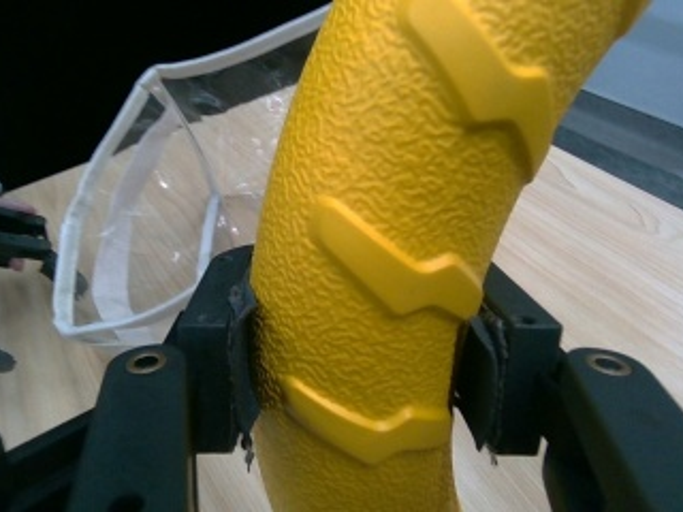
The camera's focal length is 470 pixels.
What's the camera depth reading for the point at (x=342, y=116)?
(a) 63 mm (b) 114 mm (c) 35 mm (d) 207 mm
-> a
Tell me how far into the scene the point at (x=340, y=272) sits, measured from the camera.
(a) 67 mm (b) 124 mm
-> a
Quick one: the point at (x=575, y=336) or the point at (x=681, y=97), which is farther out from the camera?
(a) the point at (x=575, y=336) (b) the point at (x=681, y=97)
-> b
